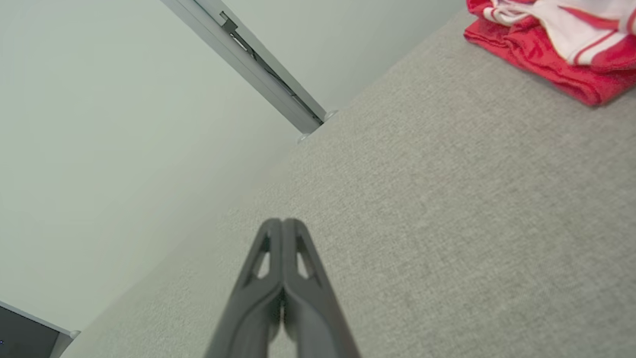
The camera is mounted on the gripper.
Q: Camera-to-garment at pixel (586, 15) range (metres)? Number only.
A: 0.220
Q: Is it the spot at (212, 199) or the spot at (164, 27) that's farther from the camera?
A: spot at (212, 199)
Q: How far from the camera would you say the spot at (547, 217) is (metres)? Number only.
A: 0.183
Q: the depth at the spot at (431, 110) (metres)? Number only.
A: 0.296
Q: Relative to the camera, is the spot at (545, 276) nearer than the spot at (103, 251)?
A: Yes.
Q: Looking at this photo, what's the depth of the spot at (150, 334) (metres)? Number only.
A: 0.377
